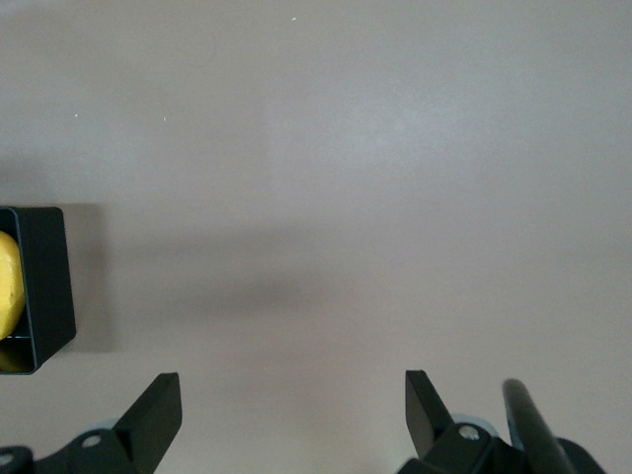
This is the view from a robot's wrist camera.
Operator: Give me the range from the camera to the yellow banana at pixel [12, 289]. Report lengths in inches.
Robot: 21.7 in.
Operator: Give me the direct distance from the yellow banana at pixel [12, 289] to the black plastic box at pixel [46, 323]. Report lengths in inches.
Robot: 2.8 in.
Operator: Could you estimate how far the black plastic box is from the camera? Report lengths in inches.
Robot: 21.6 in.
